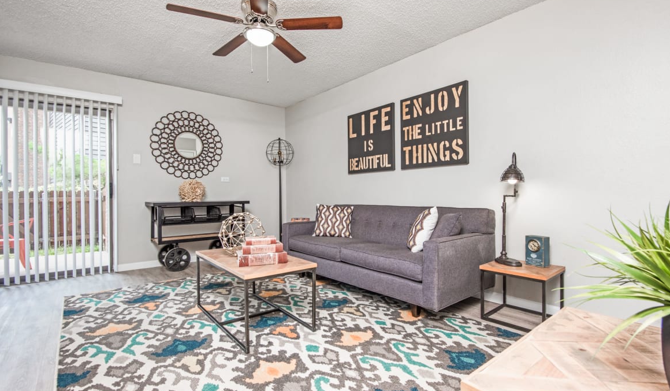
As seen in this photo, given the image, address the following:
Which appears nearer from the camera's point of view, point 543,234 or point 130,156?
point 543,234

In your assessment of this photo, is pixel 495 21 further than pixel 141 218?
No

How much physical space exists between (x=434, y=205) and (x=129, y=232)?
154 inches

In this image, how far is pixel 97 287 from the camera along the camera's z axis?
343cm

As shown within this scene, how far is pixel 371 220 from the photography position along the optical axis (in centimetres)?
362

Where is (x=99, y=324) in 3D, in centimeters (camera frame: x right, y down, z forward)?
(-178, 97, 241)

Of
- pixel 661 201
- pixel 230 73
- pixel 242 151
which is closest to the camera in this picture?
pixel 661 201

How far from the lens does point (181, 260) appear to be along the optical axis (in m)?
4.26

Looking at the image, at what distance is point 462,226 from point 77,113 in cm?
462

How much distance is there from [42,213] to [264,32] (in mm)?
3462

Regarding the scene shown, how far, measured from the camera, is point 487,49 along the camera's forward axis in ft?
9.52

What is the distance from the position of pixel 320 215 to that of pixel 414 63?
2068mm

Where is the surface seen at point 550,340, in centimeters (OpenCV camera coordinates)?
(72, 49, 107)

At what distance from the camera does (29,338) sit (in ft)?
7.28

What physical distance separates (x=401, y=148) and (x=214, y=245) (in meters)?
3.13

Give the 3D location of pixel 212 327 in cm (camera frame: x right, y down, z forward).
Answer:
(-88, 96, 231)

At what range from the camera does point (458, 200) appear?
3.15 meters

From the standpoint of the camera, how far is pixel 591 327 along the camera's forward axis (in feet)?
3.82

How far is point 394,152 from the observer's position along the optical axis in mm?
3745

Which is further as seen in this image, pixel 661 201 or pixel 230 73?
pixel 230 73

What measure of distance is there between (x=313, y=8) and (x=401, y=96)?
4.70 ft

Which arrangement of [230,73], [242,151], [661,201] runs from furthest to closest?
[242,151], [230,73], [661,201]

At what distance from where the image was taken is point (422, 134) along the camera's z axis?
3.41 metres
